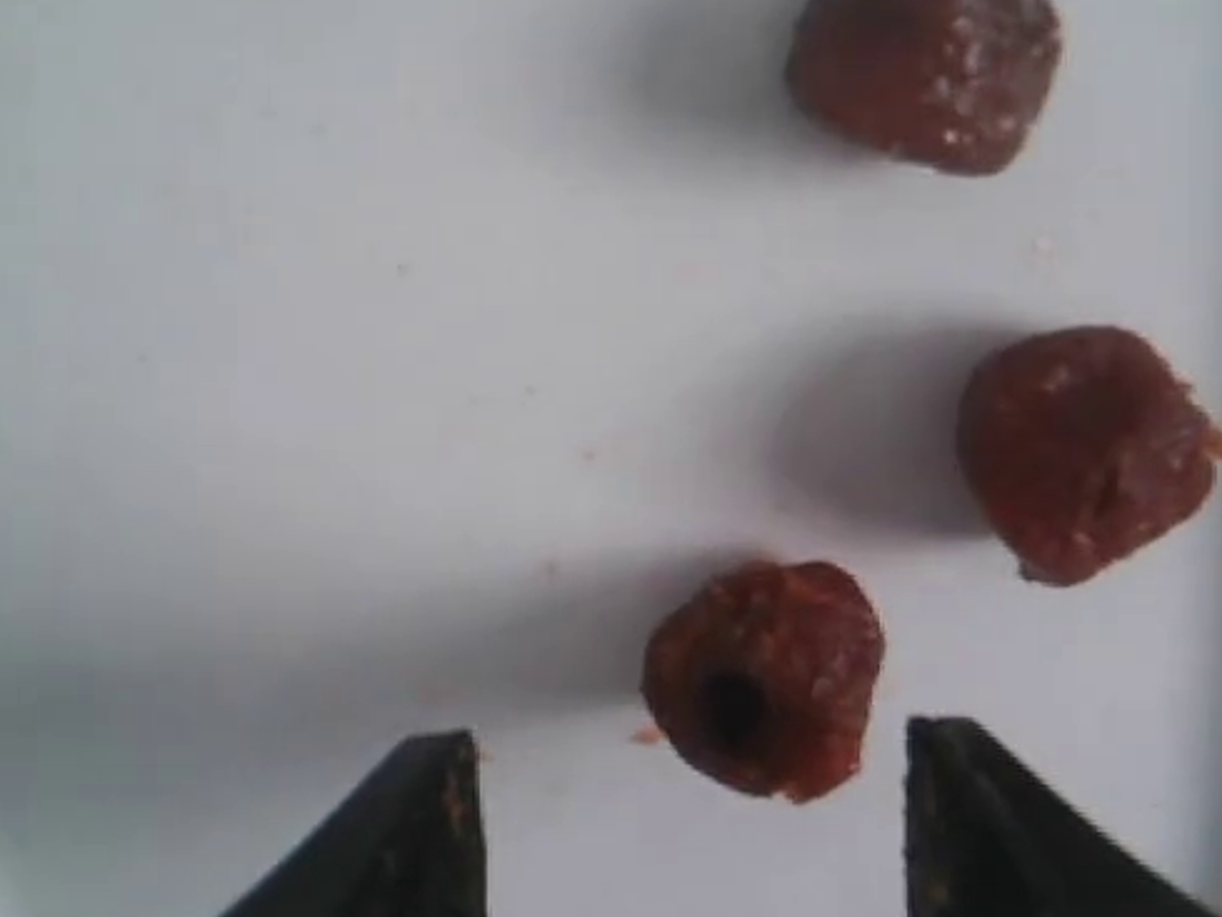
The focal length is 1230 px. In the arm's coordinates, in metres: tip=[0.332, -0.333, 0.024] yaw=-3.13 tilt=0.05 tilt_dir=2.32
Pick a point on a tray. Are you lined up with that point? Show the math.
Tray: pixel (368, 318)
Where the gripper would land: (682, 726)
Gap right in the image ≈ -0.036 m
Gap up in the image ≈ 0.039 m
Image right, in the arm's axes = (cos(yaw), sin(yaw)) = (cos(-3.13), sin(-3.13)) = (-1.000, -0.012)
Image up, in the arm's axes = (-sin(yaw), cos(yaw)) = (0.012, -1.000)
Move = gap right × image right + gap up × image up = -0.036 × (-1.000, -0.012) + 0.039 × (0.012, -1.000) = (0.036, -0.039) m
New position = tip + move = (0.332, -0.333) + (0.036, -0.039) = (0.368, -0.372) m
Length of the move = √(0.036² + (-0.039)²) = 0.053 m
Lined up (within 0.02 m)? 0.053 ≥ 0.02, so no
